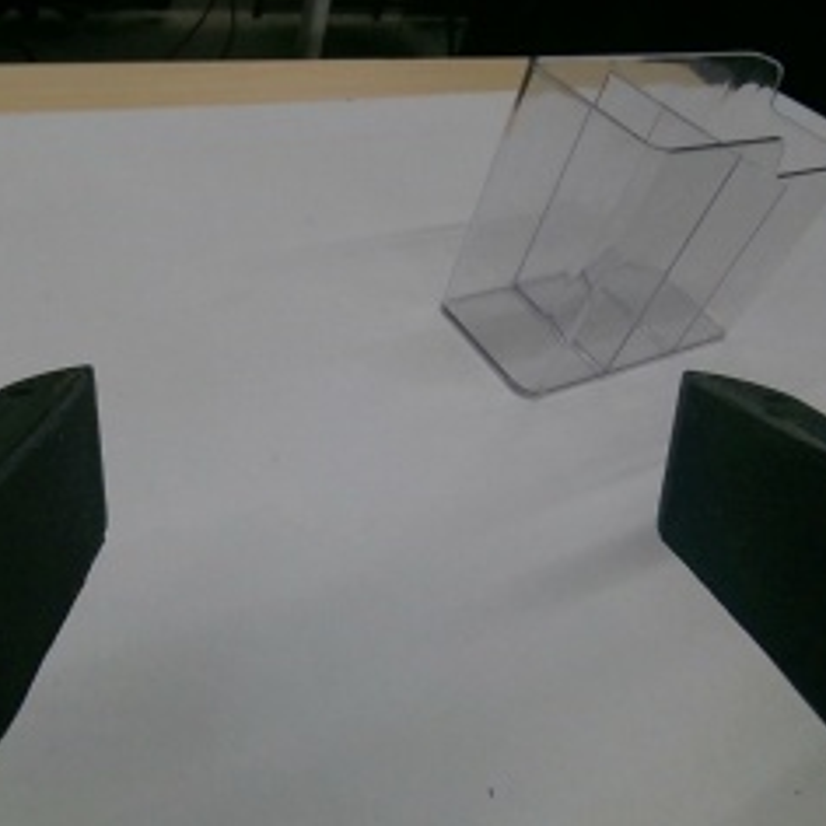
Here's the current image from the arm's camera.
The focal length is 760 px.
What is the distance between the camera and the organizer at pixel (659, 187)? roughly 22.3 centimeters
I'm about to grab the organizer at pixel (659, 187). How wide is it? roughly 15.5 centimeters
